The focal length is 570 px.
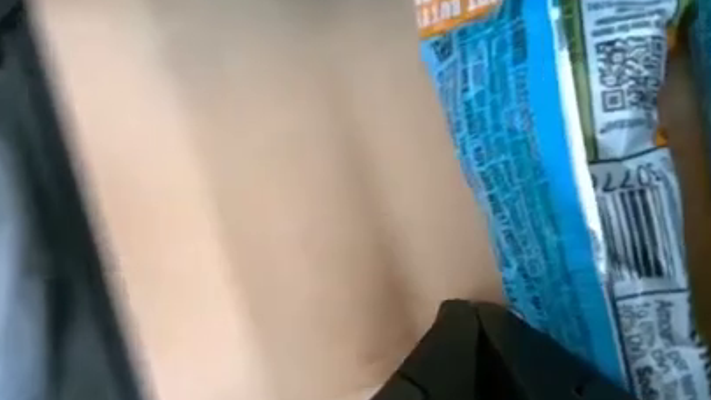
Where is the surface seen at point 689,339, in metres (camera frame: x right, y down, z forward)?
(0.049, 0.020, 0.077)

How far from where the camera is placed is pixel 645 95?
3.01 inches

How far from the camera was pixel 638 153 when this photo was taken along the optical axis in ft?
0.254

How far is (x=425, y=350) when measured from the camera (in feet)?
0.264

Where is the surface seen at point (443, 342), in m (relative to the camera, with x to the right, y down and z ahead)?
(0.013, 0.021, 0.082)

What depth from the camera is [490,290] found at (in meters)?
0.120

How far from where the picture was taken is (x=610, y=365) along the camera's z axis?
0.081 m

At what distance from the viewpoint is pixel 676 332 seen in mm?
78

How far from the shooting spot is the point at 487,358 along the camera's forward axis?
3.30 inches

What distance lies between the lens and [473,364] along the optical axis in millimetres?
76

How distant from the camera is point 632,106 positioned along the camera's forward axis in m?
0.077
